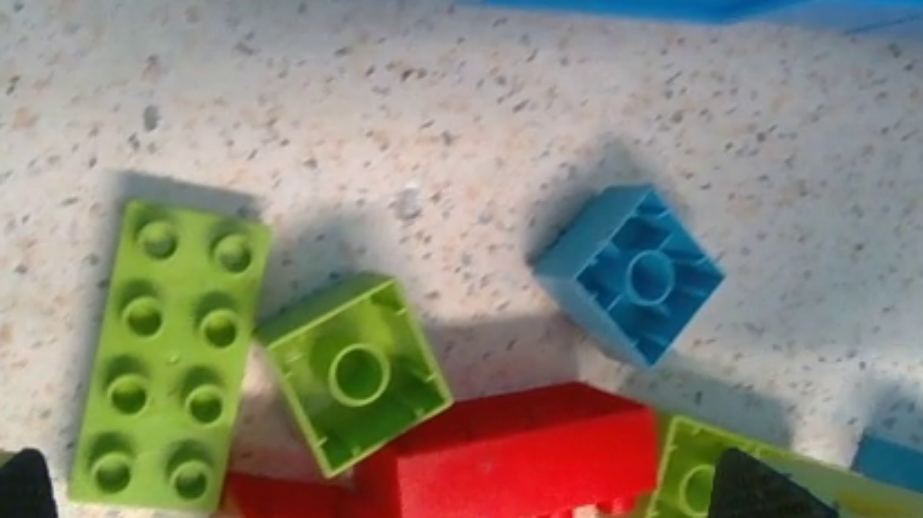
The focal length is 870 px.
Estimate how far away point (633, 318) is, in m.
0.217
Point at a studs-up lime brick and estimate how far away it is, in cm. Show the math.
Pixel: (164, 394)
Edges: (142, 504), (200, 213)
Size in pixels = √((200 − 142)² + (504 − 213)²) = 297 px
Physical size ≈ 6.2 cm
Depth = focal length × physical size ÷ size in pixels = 870 × 6.2 ÷ 297 = 18.2 cm
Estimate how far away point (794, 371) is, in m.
0.250
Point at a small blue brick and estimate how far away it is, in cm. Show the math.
Pixel: (626, 271)
Edges: (577, 218), (685, 326)
Size in pixels = √((685 − 577)² + (326 − 218)²) = 153 px
Physical size ≈ 3.6 cm
Depth = focal length × physical size ÷ size in pixels = 870 × 3.6 ÷ 153 = 20.5 cm
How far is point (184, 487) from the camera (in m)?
0.183
